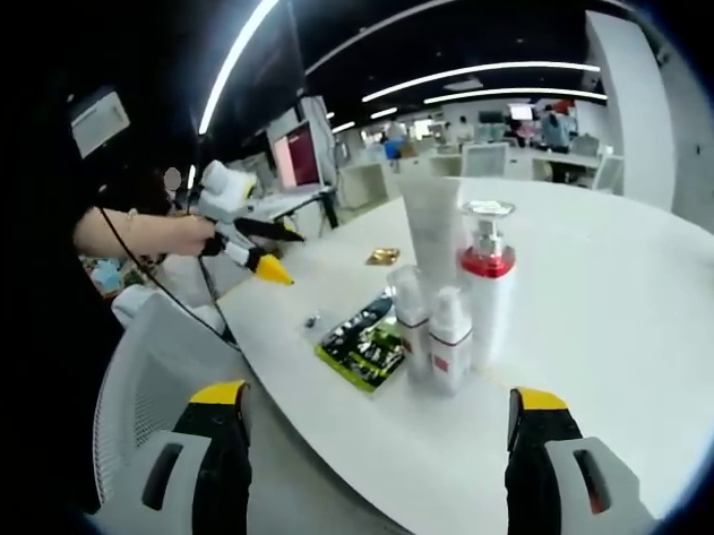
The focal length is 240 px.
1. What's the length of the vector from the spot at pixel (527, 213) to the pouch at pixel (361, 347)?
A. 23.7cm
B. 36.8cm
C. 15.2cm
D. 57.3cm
D
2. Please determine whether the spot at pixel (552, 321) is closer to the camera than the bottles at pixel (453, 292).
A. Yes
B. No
B
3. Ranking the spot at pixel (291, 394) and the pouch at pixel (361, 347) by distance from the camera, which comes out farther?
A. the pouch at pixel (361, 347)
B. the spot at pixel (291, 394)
A
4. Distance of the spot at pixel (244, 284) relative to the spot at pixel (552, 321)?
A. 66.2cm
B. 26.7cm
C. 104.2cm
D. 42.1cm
A
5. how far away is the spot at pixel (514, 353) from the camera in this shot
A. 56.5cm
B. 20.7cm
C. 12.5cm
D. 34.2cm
B
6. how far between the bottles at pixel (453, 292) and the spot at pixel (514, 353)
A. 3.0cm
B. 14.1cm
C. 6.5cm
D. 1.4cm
B
